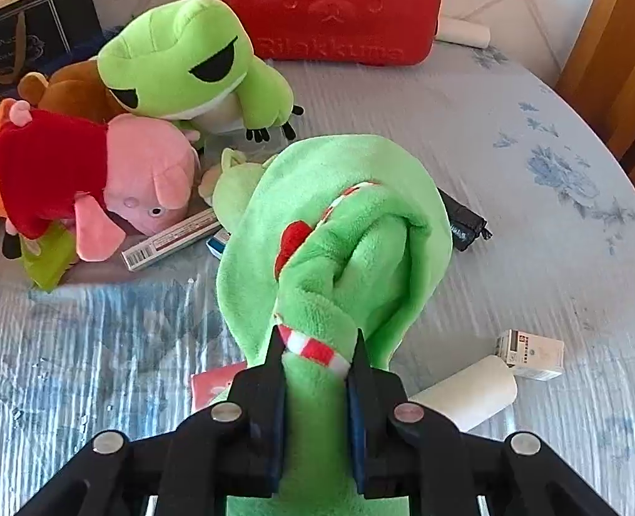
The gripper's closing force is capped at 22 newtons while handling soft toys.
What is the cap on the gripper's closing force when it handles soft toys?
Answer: The closing force is capped at 22 newtons.
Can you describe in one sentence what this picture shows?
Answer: A black two-fingered gripper holds a soft green fabric item with red and white striped trim over a cloth-covered table with plush toys, small boxes and a red case.
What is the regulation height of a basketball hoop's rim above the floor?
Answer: The rim of a regulation basketball hoop is 10 feet, or about 3.05 metres, above the floor.
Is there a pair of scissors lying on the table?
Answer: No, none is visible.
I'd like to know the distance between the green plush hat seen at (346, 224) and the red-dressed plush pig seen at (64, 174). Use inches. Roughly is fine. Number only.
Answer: 9
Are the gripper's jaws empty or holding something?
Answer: Holding something
